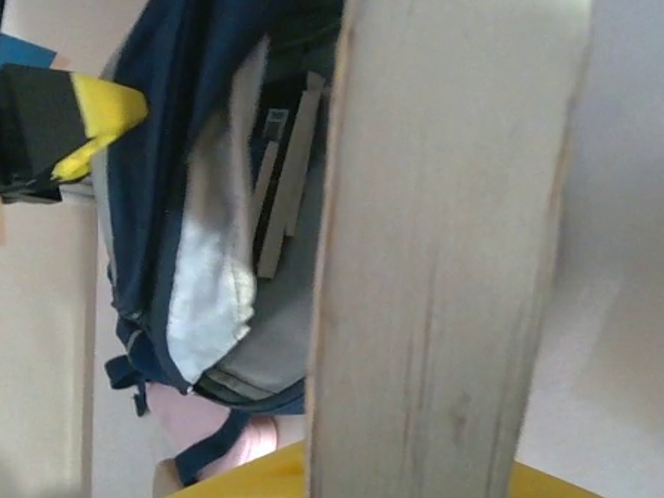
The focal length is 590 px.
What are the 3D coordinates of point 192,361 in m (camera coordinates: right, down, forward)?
(-0.086, 0.070, 0.368)

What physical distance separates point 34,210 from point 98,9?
387mm

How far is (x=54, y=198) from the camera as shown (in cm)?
37.2

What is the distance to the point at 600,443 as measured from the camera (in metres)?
0.269

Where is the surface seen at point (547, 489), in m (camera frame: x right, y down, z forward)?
(0.027, 0.030, 0.071)

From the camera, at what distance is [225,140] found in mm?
334

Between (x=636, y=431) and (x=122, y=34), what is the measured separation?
28.28 inches

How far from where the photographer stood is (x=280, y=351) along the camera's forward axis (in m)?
0.378

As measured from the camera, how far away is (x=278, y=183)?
0.373 metres

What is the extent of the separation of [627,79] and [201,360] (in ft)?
0.954

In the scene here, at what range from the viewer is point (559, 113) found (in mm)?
43

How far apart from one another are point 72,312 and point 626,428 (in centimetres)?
85.7

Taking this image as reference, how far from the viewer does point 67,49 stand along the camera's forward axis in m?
0.755

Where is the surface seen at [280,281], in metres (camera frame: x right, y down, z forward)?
(-0.033, 0.021, 0.378)

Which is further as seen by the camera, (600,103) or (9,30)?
(9,30)

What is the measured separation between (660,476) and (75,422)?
0.820 metres

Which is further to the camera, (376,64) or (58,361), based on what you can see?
(58,361)

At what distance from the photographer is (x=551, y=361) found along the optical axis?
0.974 ft

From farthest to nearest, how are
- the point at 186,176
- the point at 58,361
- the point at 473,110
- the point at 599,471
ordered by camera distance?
1. the point at 58,361
2. the point at 186,176
3. the point at 599,471
4. the point at 473,110

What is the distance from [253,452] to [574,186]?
31.9 cm

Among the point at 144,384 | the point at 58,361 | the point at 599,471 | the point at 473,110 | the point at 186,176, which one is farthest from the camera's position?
the point at 58,361

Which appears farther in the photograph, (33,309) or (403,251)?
(33,309)

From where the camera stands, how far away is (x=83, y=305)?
94.5 cm
